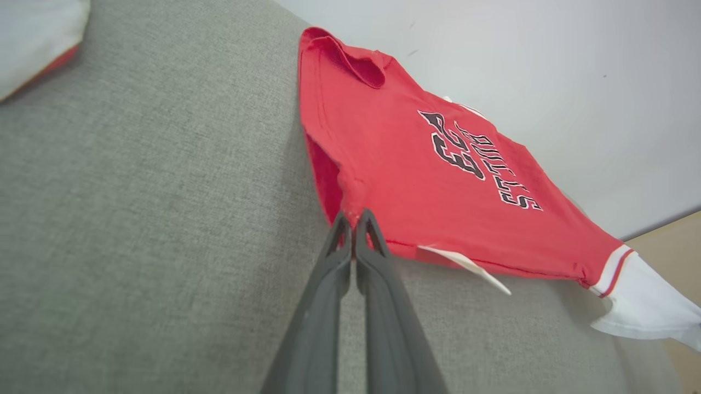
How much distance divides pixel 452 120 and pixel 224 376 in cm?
30.7

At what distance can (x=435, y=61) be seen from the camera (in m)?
0.511

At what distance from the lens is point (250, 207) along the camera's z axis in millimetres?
125

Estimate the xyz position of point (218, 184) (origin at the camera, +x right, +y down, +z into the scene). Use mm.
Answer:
(-60, -2, 123)

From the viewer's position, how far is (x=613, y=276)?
0.713 ft

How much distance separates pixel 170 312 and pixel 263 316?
0.033 m

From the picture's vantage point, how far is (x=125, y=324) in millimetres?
85

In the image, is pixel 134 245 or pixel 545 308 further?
pixel 545 308

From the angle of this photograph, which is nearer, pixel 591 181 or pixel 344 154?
pixel 344 154

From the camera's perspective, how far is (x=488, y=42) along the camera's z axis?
0.486 meters

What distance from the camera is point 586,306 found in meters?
0.265

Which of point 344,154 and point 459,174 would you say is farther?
point 459,174

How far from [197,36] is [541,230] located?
0.316 metres

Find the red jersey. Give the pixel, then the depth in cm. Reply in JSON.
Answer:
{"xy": [438, 180], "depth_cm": 21.0}

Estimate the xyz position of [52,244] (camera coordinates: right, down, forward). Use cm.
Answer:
(-9.9, 1.9, 8.4)

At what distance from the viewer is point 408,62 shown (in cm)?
51.1

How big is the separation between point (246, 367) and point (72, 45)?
5.99 inches

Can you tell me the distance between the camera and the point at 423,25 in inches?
18.18
